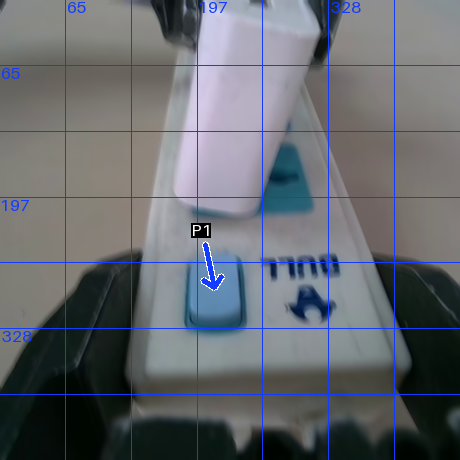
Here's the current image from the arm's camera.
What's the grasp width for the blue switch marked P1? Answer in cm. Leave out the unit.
1.2
